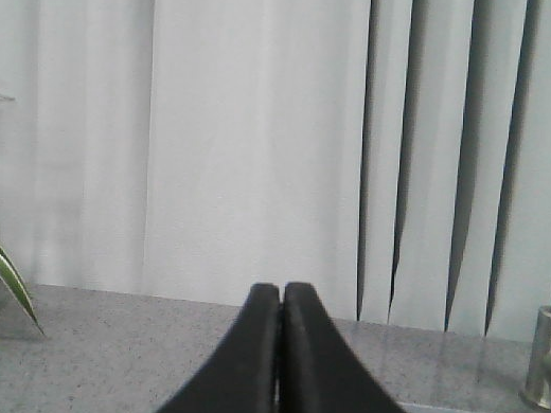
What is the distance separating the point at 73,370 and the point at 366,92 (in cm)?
43.0

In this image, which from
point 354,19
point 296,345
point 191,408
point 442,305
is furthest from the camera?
point 442,305

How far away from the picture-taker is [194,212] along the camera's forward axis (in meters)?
0.66

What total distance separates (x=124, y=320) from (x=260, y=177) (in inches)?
9.11

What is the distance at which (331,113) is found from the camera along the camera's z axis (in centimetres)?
62.5

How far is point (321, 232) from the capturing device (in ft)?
2.15

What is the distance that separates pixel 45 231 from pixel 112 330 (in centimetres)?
19.7

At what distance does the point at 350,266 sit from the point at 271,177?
5.79 inches

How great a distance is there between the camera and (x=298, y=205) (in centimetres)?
65.3

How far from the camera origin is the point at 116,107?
2.079 ft

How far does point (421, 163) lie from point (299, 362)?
0.58 meters

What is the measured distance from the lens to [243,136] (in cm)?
64.0

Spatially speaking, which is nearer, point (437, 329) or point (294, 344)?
point (294, 344)

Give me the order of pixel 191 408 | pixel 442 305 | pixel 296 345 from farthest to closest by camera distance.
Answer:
pixel 442 305 → pixel 296 345 → pixel 191 408

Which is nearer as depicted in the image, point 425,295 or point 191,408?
point 191,408

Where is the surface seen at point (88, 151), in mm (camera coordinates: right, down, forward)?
(-234, -68, 647)

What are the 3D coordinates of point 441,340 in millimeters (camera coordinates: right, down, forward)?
(194, 157, 638)

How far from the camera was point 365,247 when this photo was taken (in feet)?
2.16

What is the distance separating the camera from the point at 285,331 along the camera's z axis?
0.09 metres

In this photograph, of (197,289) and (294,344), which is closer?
(294,344)

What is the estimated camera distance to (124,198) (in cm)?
65.8

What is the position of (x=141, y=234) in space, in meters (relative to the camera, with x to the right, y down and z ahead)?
(-0.171, 0.036, 0.667)

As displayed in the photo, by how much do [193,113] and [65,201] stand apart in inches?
8.22
